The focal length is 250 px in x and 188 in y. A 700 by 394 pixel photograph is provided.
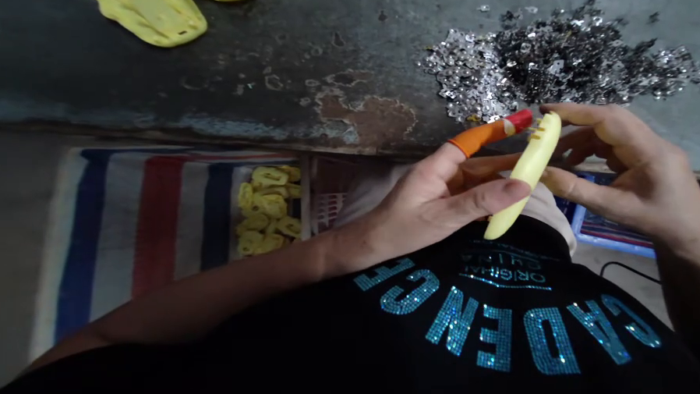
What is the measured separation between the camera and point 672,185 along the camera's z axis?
8.2 cm

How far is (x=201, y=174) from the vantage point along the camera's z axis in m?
1.034

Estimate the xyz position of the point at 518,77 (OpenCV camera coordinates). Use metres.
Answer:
(0.143, -0.146, 0.183)

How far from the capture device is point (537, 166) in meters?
0.118

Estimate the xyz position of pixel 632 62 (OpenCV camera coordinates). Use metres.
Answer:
(0.262, -0.175, 0.144)

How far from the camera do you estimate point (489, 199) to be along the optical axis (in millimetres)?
121

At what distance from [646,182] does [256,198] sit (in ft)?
3.648

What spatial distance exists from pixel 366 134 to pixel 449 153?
122mm

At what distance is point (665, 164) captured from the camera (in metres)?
0.080

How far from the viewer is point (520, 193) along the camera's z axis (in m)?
0.111

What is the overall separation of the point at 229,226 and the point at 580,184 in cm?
116.2

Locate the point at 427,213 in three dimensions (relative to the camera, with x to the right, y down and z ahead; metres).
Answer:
(0.041, 0.014, 0.146)

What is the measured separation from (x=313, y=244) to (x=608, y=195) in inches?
7.70

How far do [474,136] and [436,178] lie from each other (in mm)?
44

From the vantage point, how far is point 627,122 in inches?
3.51

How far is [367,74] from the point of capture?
0.815 ft

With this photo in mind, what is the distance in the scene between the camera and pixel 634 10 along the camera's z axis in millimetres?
140
